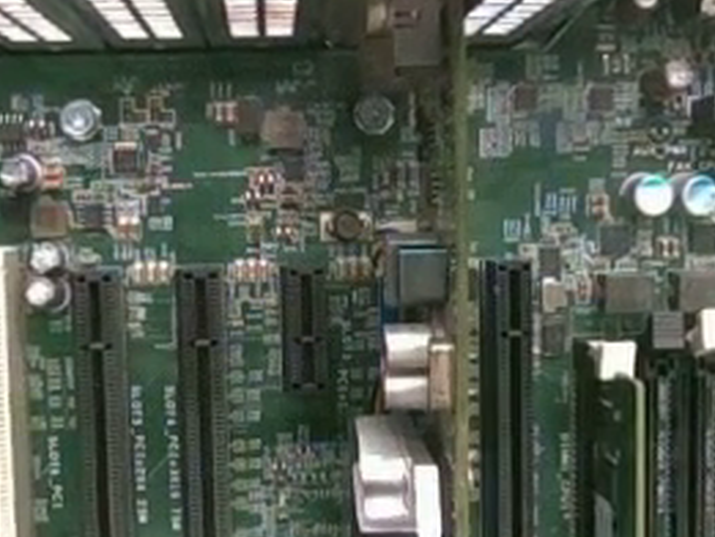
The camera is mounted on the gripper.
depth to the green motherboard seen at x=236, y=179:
0.218 m
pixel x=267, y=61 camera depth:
0.218 m
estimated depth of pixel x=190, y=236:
0.218 m
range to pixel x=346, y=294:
0.222 m
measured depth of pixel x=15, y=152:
0.214 m
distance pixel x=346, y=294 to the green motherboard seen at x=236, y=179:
0.032 m
